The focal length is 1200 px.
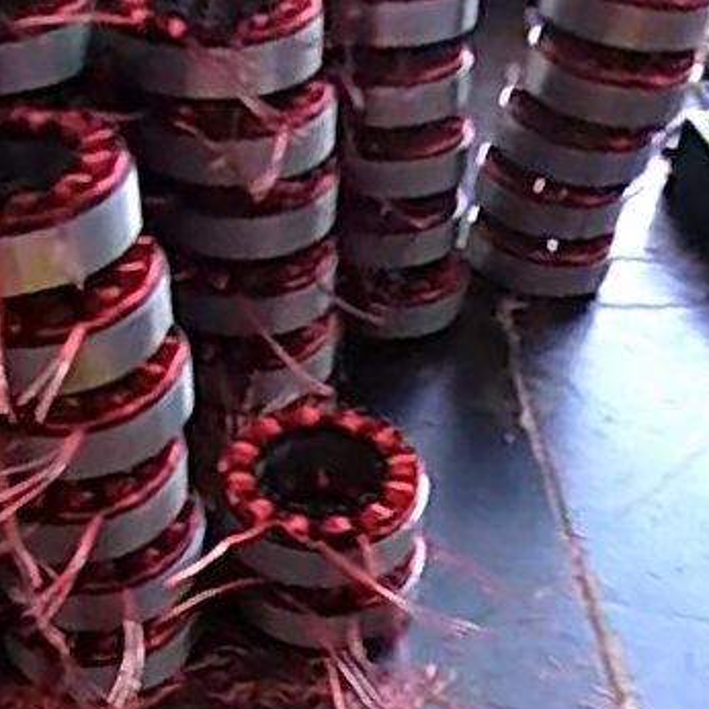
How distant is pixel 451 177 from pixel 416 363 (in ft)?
0.342

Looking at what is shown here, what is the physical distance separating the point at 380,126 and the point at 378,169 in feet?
0.076

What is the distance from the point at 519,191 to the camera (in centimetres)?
73.0

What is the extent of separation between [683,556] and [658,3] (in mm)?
278

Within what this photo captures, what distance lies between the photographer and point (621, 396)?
2.303 feet

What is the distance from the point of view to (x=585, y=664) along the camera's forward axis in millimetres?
535

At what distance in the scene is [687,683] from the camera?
0.534 meters

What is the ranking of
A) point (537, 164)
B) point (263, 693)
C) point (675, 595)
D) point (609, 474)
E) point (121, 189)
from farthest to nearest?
point (537, 164)
point (609, 474)
point (675, 595)
point (263, 693)
point (121, 189)

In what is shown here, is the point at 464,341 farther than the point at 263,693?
Yes

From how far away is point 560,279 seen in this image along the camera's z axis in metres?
0.759

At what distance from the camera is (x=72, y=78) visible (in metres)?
0.529

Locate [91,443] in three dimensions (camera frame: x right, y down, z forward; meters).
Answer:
(-0.094, 0.031, 0.423)

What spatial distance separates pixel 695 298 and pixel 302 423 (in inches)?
13.90

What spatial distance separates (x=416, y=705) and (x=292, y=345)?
0.182 m

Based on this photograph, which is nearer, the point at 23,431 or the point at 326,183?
the point at 23,431

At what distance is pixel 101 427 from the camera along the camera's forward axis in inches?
16.44

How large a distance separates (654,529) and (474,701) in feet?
0.489

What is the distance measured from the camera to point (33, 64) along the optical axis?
50.7 centimetres

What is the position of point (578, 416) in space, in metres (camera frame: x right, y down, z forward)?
(0.122, 0.036, 0.682)

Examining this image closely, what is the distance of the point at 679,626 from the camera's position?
1.842ft

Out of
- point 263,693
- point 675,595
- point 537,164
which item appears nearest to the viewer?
point 263,693

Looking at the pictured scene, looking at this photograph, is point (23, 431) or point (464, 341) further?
point (464, 341)

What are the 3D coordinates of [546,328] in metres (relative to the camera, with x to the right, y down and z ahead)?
(0.113, -0.014, 0.746)
